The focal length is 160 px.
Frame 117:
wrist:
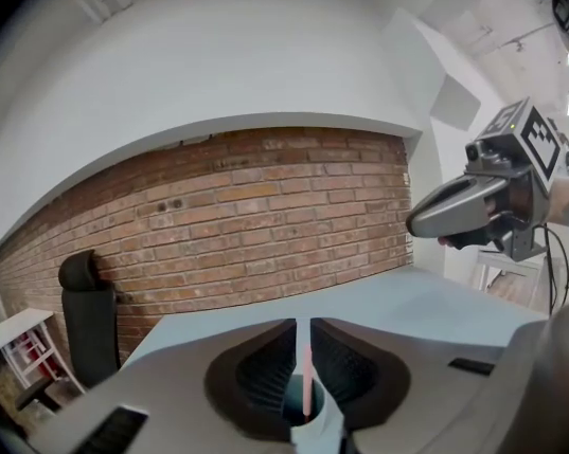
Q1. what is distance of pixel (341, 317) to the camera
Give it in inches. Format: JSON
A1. {"answer_in": 17.6}

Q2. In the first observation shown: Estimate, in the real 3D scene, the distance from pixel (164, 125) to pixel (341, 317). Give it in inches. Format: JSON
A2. {"answer_in": 33.2}

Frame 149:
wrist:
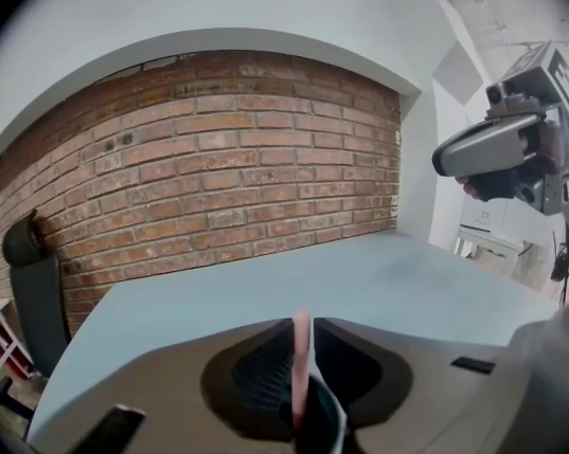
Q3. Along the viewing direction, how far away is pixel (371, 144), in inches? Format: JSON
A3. {"answer_in": 22.8}

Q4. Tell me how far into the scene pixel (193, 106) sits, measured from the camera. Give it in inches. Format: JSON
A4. {"answer_in": 14.9}

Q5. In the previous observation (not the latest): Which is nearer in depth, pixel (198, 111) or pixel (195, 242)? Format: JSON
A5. {"answer": "pixel (198, 111)"}

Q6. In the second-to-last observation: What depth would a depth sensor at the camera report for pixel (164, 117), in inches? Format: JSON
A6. {"answer_in": 15.9}

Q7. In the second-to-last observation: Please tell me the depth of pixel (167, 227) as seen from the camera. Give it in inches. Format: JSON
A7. {"answer_in": 21.5}

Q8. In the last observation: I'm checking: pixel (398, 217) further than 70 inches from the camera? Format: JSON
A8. {"answer": false}

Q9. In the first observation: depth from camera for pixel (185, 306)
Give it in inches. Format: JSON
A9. {"answer_in": 22.2}

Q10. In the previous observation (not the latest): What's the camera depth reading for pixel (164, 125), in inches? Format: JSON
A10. {"answer_in": 16.0}

